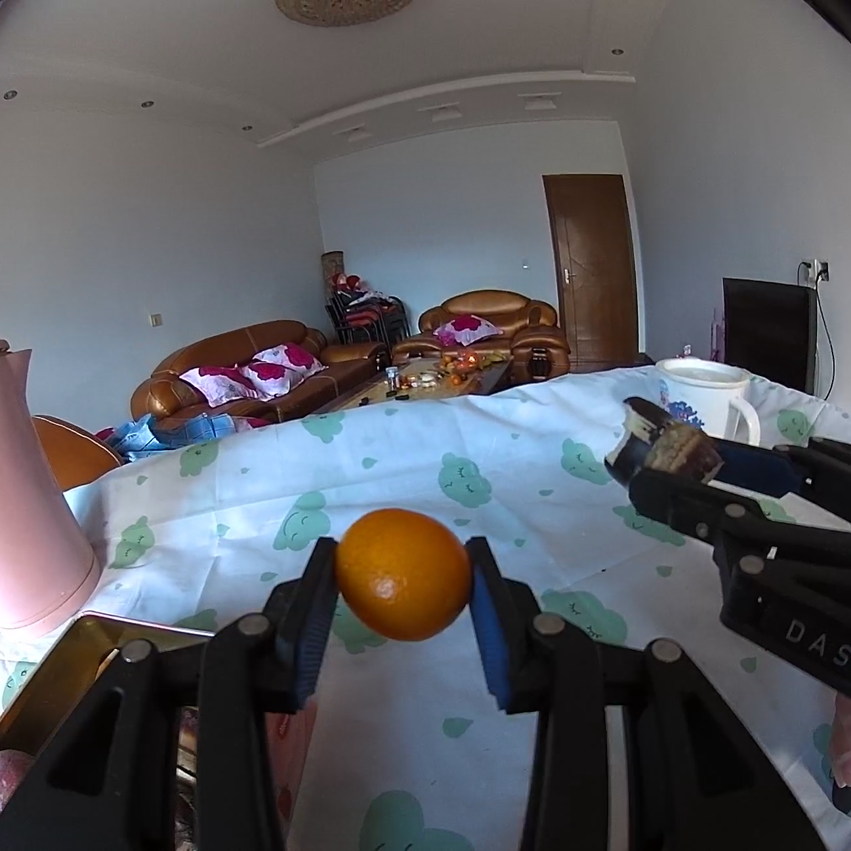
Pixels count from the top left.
Would a ruler show the orange at (403, 571) as wider than 0.9 inches? yes
I want to know how far the orange at (403, 571) is from the camera. Close to 4 inches.
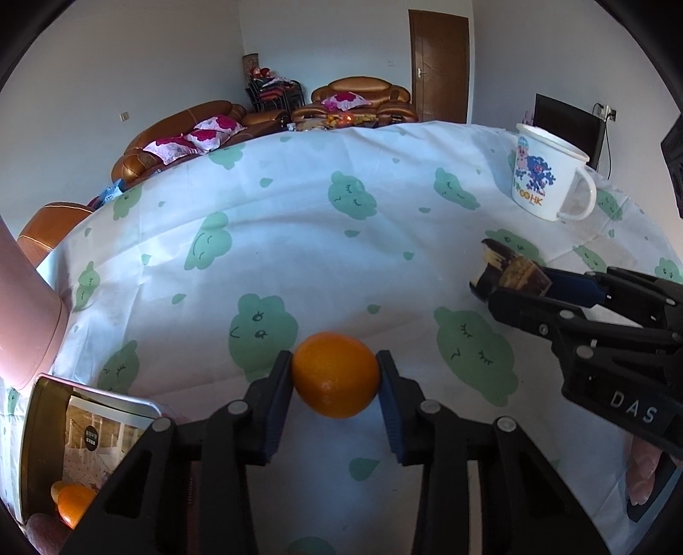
I want to know how far the white printed mug at (532, 176) is from the camera. Close to 8 inches.
